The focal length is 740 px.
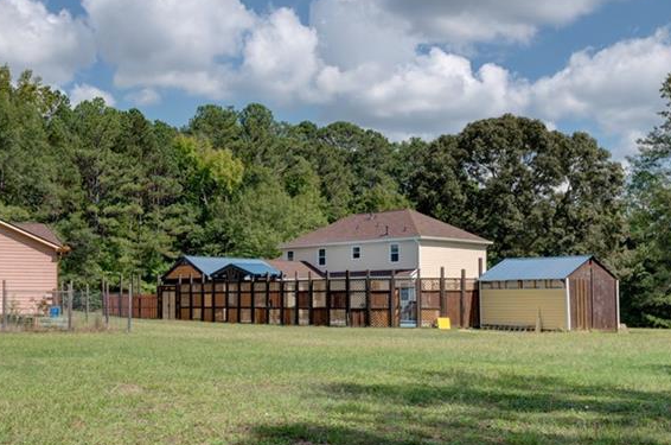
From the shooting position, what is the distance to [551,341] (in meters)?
22.4

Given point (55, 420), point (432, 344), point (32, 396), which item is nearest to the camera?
point (55, 420)

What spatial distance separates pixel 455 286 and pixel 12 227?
18571mm

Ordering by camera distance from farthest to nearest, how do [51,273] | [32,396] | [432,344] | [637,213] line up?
[637,213]
[51,273]
[432,344]
[32,396]

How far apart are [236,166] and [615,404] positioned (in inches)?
1991

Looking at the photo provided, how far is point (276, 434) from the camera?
279 inches

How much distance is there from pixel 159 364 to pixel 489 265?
41780 mm

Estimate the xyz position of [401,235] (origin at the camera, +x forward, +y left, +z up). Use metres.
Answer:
(40.96, -3.50, -0.75)

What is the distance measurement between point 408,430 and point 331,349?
1007cm

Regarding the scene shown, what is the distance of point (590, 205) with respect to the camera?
173ft

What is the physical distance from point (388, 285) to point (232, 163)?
95.8 feet

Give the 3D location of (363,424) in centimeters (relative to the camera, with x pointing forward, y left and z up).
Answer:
(775, -29, -212)

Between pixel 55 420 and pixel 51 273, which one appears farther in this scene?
pixel 51 273

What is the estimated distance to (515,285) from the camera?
3169cm

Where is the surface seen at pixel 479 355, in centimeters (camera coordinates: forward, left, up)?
(1621, -306, -287)

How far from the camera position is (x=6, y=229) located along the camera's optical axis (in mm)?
27922

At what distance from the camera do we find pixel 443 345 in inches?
756

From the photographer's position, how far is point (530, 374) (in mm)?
12509

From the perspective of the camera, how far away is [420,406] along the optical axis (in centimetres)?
895

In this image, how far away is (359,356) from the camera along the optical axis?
50.8 ft

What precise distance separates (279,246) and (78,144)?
1717 cm

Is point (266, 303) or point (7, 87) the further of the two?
point (7, 87)

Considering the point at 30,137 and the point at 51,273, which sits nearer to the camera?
the point at 51,273
